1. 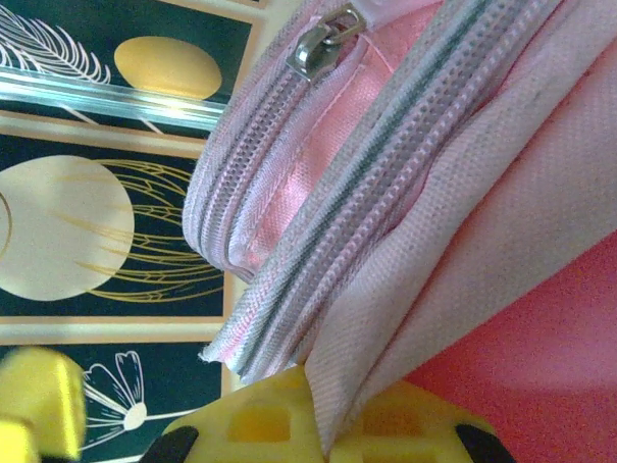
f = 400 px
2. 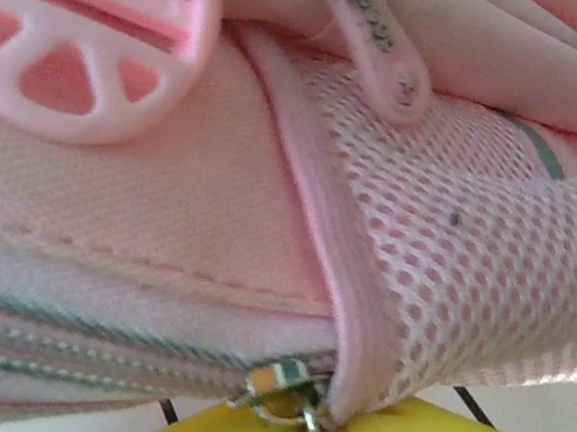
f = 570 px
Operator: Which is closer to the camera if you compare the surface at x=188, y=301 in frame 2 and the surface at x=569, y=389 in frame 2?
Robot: Between the surface at x=569, y=389 in frame 2 and the surface at x=188, y=301 in frame 2, the nearer to the camera turns out to be the surface at x=188, y=301 in frame 2.
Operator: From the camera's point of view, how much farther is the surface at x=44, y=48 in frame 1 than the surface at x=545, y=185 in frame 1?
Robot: Along the depth axis, the surface at x=44, y=48 in frame 1 lies beyond the surface at x=545, y=185 in frame 1 by 58.5 cm.
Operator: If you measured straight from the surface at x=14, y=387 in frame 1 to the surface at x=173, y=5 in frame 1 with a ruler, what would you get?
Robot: The direct distance between the surface at x=14, y=387 in frame 1 and the surface at x=173, y=5 in frame 1 works out to 57.6 cm.
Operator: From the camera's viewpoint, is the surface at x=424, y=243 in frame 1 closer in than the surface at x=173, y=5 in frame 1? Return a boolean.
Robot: True
